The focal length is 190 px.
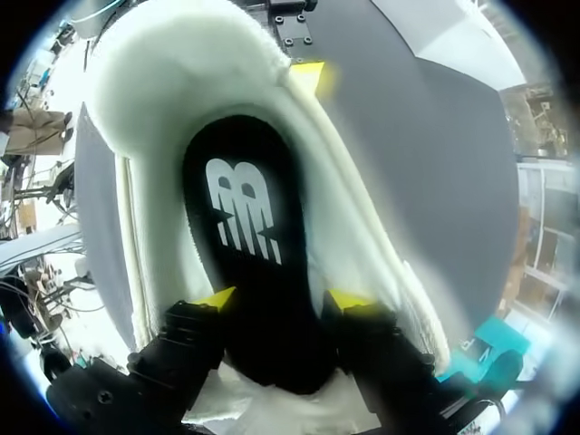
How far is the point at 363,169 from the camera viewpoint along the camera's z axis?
0.13 metres

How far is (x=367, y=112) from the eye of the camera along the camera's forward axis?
12.1 centimetres

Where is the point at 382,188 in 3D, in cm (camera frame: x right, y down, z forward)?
(7.5, -2.4, 13.0)

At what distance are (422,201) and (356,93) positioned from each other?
105 millimetres

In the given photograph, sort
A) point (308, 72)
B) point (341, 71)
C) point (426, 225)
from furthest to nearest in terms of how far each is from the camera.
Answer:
point (426, 225), point (341, 71), point (308, 72)

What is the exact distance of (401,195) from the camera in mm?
131

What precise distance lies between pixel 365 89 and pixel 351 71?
0.066 ft

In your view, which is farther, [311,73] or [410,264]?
[410,264]

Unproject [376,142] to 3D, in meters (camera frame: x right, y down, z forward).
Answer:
(0.070, -0.058, 0.124)

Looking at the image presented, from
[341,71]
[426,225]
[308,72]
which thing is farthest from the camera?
[426,225]

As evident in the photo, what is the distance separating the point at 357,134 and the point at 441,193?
10.1 centimetres

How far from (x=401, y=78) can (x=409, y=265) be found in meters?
0.17

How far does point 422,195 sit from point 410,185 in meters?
0.02

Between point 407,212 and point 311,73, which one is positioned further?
point 407,212

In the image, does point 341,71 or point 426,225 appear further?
point 426,225

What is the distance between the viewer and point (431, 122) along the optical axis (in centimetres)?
12.2

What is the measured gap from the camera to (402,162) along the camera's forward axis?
0.417 ft

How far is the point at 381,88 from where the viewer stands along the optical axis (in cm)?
11.7

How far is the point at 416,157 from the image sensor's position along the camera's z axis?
12.7 cm

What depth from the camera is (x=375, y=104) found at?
120mm

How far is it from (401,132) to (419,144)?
0.071 ft

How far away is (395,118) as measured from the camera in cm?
12.2

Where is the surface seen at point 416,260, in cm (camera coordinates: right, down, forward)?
(12.0, 3.7, 14.0)
